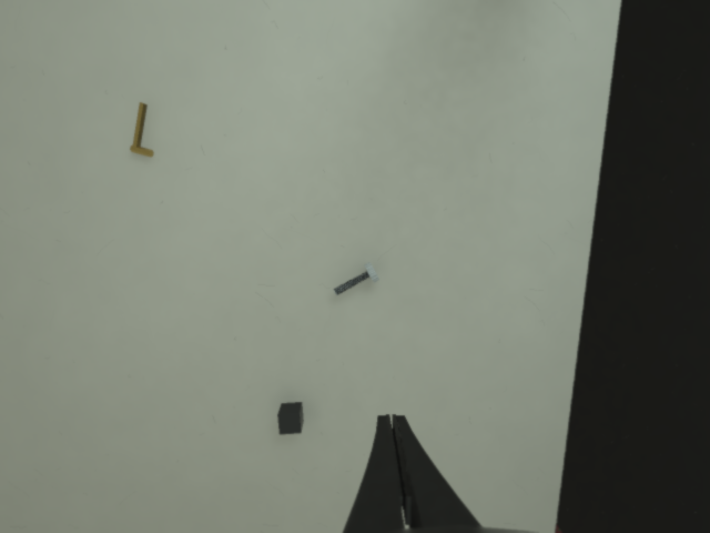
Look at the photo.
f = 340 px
### How far does the camera sit from the cube at <291, 418>?
400 millimetres

### Am I right that the spot at pixel <191, 522> is closer to the camera than the hex key at <139, 133>, or not?
no

### Is the bolt at <357, 280> more than 200 millimetres from where the picture was taken?
yes

### What's the depth of the spot at pixel <88, 394> in this frame?
416 millimetres

### Estimate how far the cube at <291, 418> lies from the hex key at <139, 133> in the physical scene.
365 millimetres

